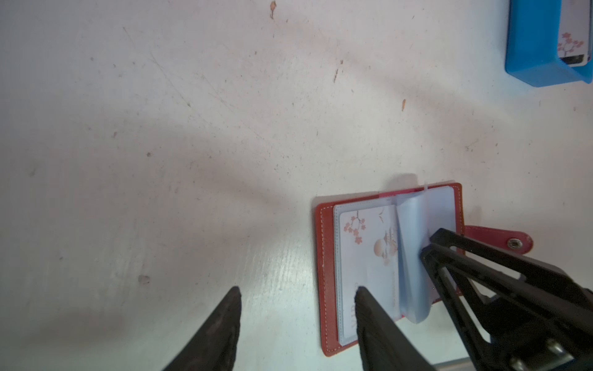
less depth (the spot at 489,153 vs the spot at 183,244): The spot at 183,244
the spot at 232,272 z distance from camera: 13 centimeters
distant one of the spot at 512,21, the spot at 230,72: The spot at 512,21
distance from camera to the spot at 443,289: 15 centimeters
